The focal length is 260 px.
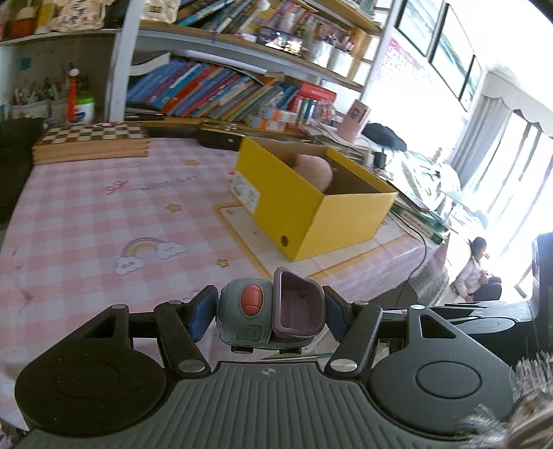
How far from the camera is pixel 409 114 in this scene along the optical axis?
170.1 centimetres

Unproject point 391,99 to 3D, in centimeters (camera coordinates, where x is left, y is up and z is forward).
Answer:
(-88.2, 92.1, 150.7)

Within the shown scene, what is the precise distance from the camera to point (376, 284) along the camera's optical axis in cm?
51.9

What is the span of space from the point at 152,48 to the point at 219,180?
23.57 inches

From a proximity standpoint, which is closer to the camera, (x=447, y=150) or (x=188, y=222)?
(x=188, y=222)

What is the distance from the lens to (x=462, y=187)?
290.6 cm

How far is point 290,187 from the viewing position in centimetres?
36.8

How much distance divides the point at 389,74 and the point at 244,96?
1.19m

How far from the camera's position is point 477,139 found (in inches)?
103.63

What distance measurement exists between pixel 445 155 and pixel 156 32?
329.3 cm

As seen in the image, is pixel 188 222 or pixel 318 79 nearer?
pixel 188 222

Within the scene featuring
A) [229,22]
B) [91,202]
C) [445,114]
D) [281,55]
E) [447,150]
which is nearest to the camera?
[91,202]

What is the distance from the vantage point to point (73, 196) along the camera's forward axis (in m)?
0.35

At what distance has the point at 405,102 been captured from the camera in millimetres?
1592

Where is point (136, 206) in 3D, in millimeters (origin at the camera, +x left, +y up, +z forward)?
(214, 39, 384)

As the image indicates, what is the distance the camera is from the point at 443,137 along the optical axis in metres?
2.29

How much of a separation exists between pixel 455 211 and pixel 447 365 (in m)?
2.81
